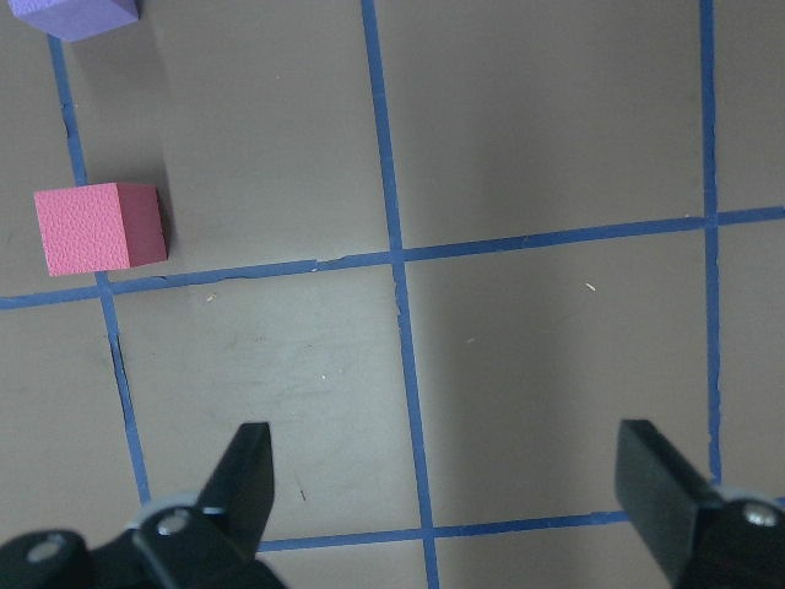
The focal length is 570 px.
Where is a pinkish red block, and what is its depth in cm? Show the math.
Pixel: (99, 226)
Endpoints: (95, 186), (105, 268)
Size in the image = sqrt((105 - 95)**2 + (268 - 186)**2) = 83 px
Physical size ~ 5.7 cm
Distance = focal length * physical size / size in the image = 570 * 5.7 / 83 = 39.1 cm
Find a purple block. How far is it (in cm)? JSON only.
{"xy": [66, 19], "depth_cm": 39.0}
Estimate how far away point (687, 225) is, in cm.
43.4
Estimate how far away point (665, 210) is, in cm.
43.3
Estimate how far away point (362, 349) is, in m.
0.46
